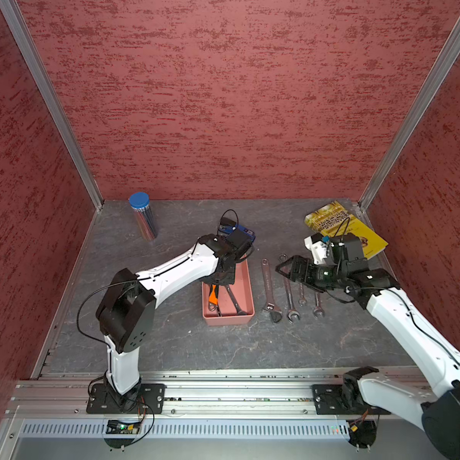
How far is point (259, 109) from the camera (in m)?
0.933
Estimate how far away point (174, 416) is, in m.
0.735
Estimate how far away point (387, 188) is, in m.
1.119
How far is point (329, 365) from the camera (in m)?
0.817
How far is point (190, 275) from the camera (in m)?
0.568
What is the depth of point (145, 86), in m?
0.879
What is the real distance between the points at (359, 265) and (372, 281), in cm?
6.2
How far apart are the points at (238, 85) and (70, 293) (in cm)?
91.5
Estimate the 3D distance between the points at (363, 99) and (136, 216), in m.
0.862
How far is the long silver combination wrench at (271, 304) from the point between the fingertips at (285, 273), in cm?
18.1
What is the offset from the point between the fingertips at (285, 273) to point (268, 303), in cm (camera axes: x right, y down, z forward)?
-2.6, 12.1, 13.2
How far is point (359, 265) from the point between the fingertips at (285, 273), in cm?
22.4
